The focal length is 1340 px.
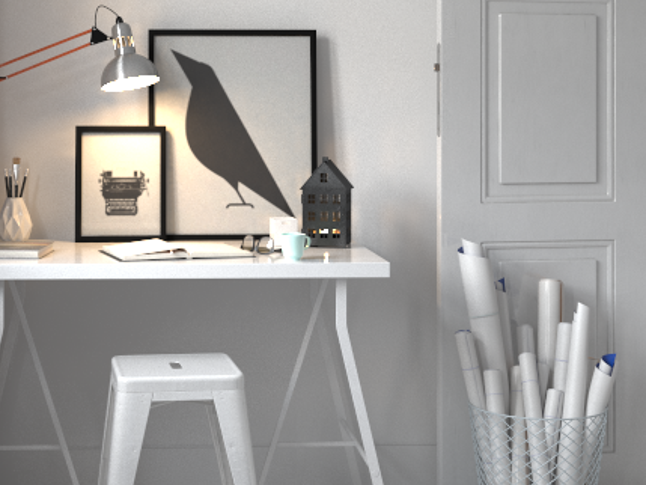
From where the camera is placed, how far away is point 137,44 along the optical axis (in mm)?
3876

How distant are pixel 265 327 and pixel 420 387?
50 cm

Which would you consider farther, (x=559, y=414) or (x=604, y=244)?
(x=604, y=244)

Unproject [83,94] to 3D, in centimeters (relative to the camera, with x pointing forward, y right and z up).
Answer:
(387, -70, 43)

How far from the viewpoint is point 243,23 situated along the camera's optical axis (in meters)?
3.91

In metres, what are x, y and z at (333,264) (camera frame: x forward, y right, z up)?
(3.33, 0.02, -0.05)

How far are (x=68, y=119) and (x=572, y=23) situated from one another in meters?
1.51

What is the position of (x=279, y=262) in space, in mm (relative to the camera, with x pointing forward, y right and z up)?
(3318, -109, -49)

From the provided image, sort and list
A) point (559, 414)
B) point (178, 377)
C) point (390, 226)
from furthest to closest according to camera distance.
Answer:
point (390, 226)
point (559, 414)
point (178, 377)

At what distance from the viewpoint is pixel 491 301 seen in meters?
3.81

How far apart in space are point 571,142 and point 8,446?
5.98 ft

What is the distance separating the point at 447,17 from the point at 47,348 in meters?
1.52

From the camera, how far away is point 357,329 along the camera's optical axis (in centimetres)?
405

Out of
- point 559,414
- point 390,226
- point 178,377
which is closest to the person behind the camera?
point 178,377

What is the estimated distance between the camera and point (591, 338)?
4.05 meters

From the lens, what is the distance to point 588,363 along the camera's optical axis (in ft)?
12.5

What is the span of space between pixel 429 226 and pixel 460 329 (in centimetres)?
32

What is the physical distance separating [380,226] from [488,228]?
1.06ft

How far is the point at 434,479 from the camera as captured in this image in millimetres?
4119

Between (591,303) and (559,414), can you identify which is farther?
(591,303)

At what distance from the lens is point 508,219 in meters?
3.94

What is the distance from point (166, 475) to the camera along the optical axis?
401 centimetres
